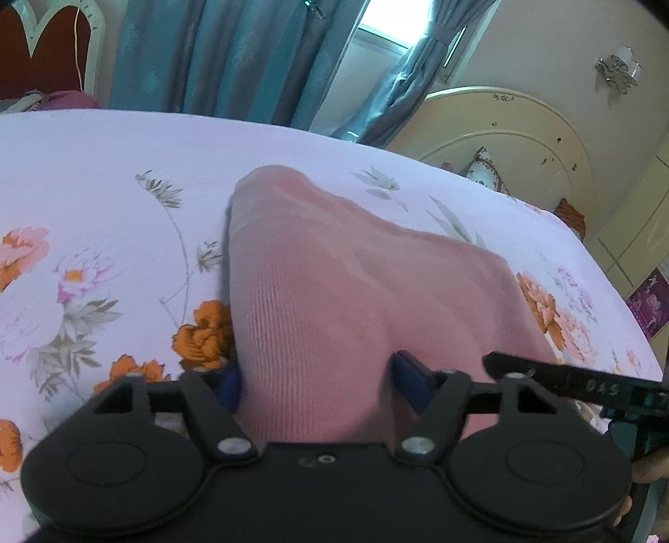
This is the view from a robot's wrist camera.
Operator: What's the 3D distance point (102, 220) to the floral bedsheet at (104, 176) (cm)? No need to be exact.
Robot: 5
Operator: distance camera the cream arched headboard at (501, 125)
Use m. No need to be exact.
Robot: 1.16
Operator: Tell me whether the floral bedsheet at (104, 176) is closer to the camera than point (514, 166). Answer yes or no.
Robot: yes
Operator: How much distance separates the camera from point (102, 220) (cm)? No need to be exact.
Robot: 17
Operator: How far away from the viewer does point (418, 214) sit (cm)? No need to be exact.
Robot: 30
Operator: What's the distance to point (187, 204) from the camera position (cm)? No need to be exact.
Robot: 20
